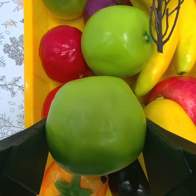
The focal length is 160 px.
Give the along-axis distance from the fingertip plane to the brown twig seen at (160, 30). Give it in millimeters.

75 millimeters.

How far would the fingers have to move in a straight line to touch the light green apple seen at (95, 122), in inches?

2.0 inches.

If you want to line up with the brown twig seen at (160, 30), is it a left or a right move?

Right.

